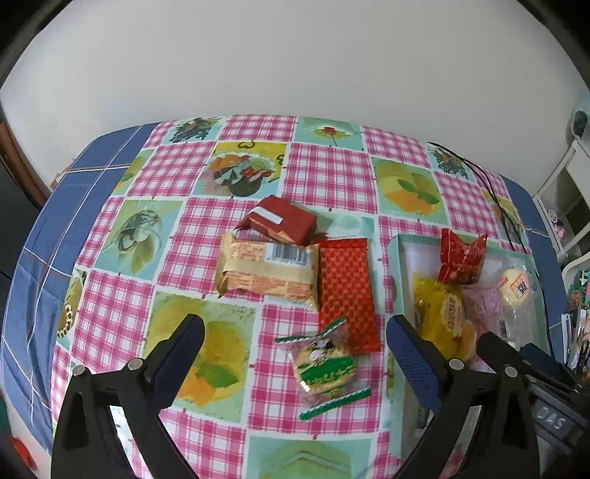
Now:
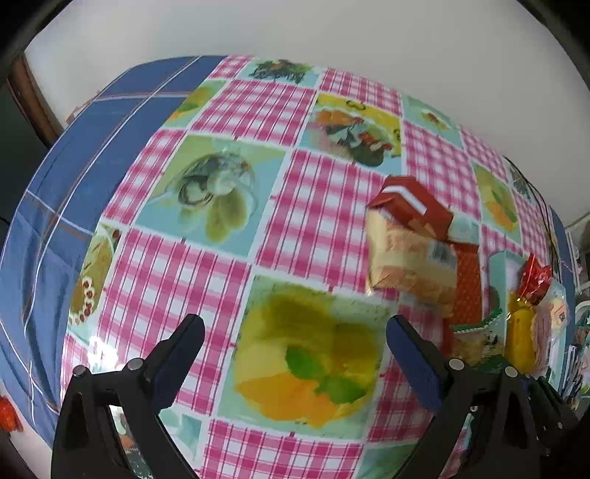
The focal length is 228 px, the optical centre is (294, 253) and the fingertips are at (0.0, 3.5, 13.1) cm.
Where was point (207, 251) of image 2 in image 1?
[131, 279]
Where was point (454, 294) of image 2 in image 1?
[310, 288]
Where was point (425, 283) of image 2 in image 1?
[265, 282]
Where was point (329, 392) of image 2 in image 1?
[206, 377]
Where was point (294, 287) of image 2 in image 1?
[179, 297]
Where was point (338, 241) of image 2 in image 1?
[212, 260]
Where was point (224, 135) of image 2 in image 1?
[146, 197]
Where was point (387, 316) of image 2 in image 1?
[252, 315]
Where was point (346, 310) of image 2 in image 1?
[216, 311]
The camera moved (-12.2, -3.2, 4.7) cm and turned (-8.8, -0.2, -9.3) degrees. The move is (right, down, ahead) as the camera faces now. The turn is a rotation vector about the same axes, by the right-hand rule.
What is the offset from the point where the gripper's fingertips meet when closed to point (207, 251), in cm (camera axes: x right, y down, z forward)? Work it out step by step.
In image 1: (131, 279)
Lens distortion: too large to triangulate
Depth by eye ≈ 16.9 cm
Right of the camera ≈ -6.8 cm
Down from the camera ≈ -0.2 cm
From the fingertips = (right, down, depth) − fingertips = (-6.8, -0.2, 16.9) − (0.0, 3.5, 13.1) = (-6.8, -3.7, 3.8) cm
Between the fingers? no
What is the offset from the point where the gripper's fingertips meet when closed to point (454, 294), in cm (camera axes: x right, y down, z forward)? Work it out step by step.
In image 1: (310, 288)
Lens distortion: too large to triangulate
Depth by eye ≈ 15.1 cm
Right of the camera ≈ 13.2 cm
Down from the camera ≈ 3.4 cm
From the fingertips = (right, down, depth) − fingertips = (13.2, 3.4, 15.1) − (0.0, 3.5, 13.1) = (13.2, -0.1, 2.0) cm
Between the fingers? no
